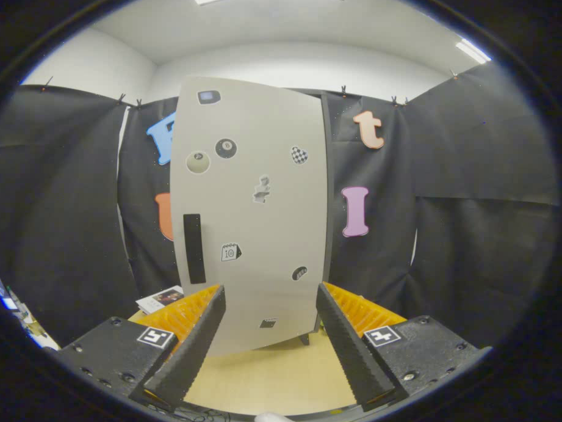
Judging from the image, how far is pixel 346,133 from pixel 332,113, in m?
about 0.15 meters
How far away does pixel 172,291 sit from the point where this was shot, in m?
about 0.74 meters
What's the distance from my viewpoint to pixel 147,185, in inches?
about 34 inches
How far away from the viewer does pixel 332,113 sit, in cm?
about 95 centimeters
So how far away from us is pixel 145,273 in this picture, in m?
about 0.88 meters
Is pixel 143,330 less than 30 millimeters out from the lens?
no
